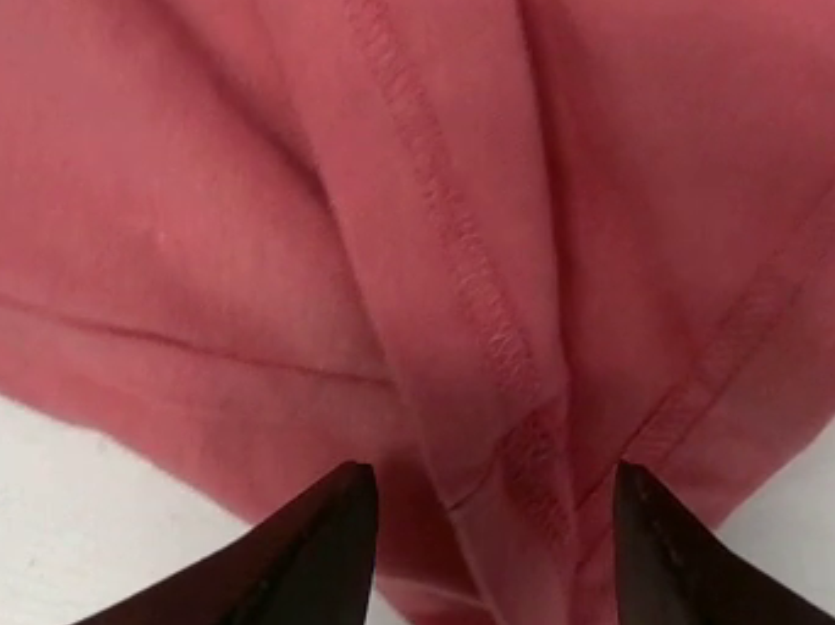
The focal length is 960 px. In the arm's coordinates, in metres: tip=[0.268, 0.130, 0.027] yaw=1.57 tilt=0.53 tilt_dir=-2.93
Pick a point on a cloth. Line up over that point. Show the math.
Cloth: at (491, 140)
Where the gripper would land: (496, 475)
Error right in the image ≈ -0.001 m
Error up in the image ≈ 0.052 m
Image right, in the arm's axes = (cos(yaw), sin(yaw)) = (cos(1.57), sin(1.57)) = (0.001, 1.000)
Image up, in the arm's axes = (-sin(yaw), cos(yaw)) = (-1.000, 0.001)
Move = error right × image right + error up × image up = -0.001 × (0.001, 1.000) + 0.052 × (-1.000, 0.001) = (-0.052, -0.001) m
Target = tip + move = (0.268, 0.130) + (-0.052, -0.001) = (0.216, 0.129) m
Length of the move = √((-0.052)² + (-0.001)²) = 0.052 m
Lined up before moving (within 0.02 m)? 0.052 ≥ 0.02, so no
